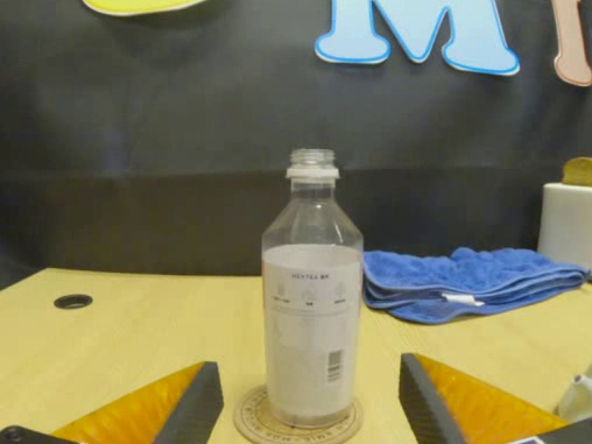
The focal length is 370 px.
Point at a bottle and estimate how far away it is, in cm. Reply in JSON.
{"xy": [311, 239], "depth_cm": 20.5}
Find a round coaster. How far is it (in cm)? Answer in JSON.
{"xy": [275, 434], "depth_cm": 21.3}
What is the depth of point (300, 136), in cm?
55.4
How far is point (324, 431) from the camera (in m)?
0.214
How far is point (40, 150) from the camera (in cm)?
51.5
